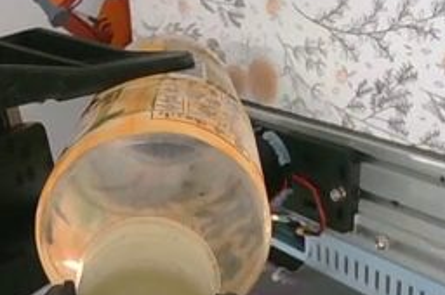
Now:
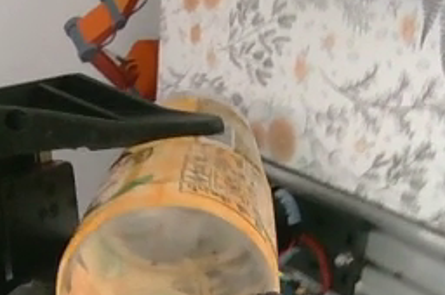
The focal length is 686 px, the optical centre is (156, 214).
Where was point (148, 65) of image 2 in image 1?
[121, 21]
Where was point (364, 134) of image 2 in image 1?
[343, 63]
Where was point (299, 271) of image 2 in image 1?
[296, 212]
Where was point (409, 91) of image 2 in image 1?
[384, 12]
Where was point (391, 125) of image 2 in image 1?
[370, 51]
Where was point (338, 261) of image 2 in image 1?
[332, 196]
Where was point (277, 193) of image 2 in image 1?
[263, 134]
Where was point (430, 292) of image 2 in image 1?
[428, 216]
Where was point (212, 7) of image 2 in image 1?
out of view
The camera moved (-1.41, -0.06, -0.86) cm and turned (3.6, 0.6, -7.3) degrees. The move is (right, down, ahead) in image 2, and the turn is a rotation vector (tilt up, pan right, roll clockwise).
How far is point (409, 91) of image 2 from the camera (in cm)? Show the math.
Match in image 1: (384, 12)
Lens distortion: small
With the camera's turn undone = (384, 12) rotated by (-3.6, -0.6, 7.3) degrees = (393, 88)
Shift in x = 393 - 409 = -16 px
Pixels from centre = 393 - 156 = 237 px
Depth = (focal length * move right - pixels from centre * move ahead) / shift = (686 * (-1.41) - 237 * (-0.86)) / (-16) = (-967.26 - (-203.82)) / (-16) = -763.44 / (-16) = 47.7 cm
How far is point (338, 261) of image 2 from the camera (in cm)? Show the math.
Match in image 1: (332, 196)
Lens distortion: small
With the camera's turn undone = (332, 196) rotated by (-3.6, -0.6, 7.3) degrees = (323, 261)
Shift in x = 323 - 338 = -15 px
Pixels from centre = 323 - 156 = 167 px
Depth = (focal length * move right - pixels from centre * move ahead) / shift = (686 * (-1.41) - 167 * (-0.86)) / (-15) = (-967.26 - (-143.62)) / (-15) = -823.64 / (-15) = 54.9 cm
